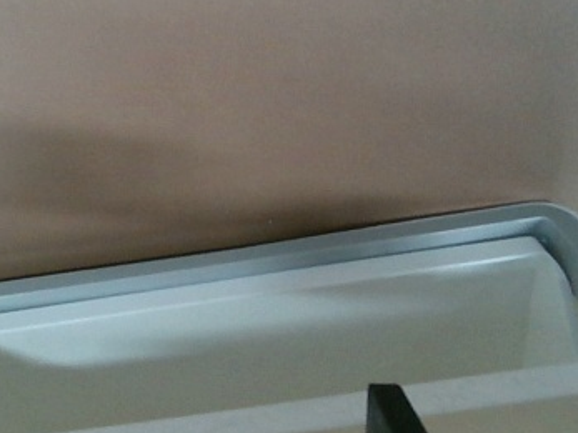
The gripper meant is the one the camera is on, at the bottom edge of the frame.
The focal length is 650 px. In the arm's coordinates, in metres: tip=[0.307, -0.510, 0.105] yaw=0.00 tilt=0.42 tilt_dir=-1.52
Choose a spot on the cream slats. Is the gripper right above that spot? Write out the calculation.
Cream slats: pixel (310, 412)
Going straight down, the gripper lands at: (183, 191)
Error right in the image ~ 0.040 m
Error up in the image ~ -0.033 m
Image right, in the arm's axes = (cos(yaw), sin(yaw)) = (cos(0.00), sin(0.00)) = (1.000, 0.000)
Image up, in the arm's axes = (-sin(yaw), cos(yaw)) = (0.000, 1.000)
Move = error right * image right + error up * image up = 0.040 * (1.000, 0.000) + (-0.033) * (0.000, 1.000) = (0.040, -0.033) m
Target = tip + move = (0.307, -0.510) + (0.040, -0.033) = (0.347, -0.543) m
Distance to move = sqrt(0.040**2 + (-0.033)**2) = 0.052 m
Lined up (within 0.02 m)? 0.052 >= 0.02, so no
